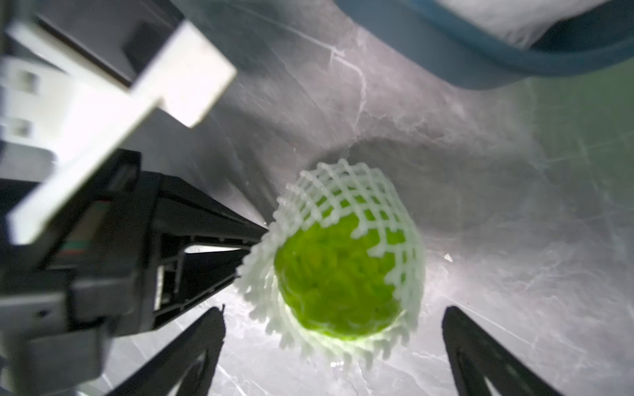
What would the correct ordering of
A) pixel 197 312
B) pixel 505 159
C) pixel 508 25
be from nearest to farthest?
pixel 508 25
pixel 505 159
pixel 197 312

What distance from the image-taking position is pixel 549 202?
142 millimetres

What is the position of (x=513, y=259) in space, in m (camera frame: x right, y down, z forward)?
(0.125, 0.042, 0.149)

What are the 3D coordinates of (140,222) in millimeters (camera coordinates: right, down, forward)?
(-76, 11, 90)

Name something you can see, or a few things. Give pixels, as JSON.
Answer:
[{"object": "white foam net", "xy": [346, 191]}, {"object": "custard apple", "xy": [336, 277]}]

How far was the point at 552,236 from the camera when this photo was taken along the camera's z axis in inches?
5.68

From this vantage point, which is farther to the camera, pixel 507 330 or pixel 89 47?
pixel 507 330

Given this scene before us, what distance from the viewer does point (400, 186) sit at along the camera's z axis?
0.15m

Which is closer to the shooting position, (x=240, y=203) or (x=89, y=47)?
(x=89, y=47)

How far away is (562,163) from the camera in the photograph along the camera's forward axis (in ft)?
0.45

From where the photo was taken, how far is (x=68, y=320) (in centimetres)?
6.9

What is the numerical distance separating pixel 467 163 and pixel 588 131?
71 millimetres

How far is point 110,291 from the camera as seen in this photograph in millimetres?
74

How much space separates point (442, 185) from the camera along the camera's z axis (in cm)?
14.8

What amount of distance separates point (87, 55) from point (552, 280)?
0.829 feet

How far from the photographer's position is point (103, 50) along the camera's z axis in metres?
0.07

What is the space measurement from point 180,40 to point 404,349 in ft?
0.69

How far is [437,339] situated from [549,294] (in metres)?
0.08
